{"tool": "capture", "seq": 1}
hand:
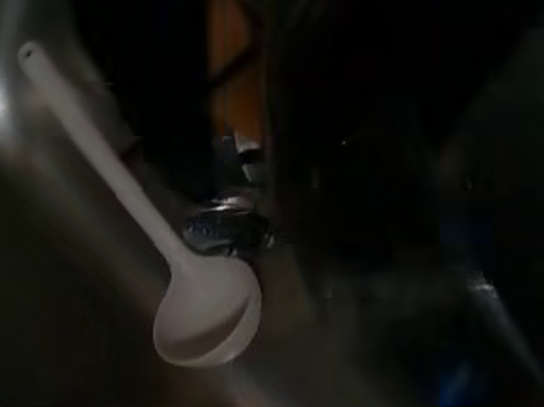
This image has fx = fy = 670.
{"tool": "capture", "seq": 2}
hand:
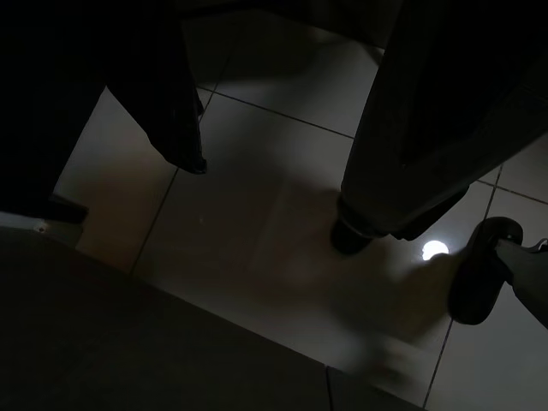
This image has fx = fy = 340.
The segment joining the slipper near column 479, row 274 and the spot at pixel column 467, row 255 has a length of 4.9 cm.
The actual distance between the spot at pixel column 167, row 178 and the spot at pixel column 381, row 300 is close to 45.4 cm.
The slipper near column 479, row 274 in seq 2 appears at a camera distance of 53.4 cm.
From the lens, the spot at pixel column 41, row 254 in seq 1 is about 42.3 cm away.
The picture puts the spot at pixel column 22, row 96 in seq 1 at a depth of 46.4 cm.
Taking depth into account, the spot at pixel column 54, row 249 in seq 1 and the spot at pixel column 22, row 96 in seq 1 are 11.4 cm apart.
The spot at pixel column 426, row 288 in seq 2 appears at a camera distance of 57.6 cm.
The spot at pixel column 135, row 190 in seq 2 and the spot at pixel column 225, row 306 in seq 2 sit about 28.7 cm from each other.
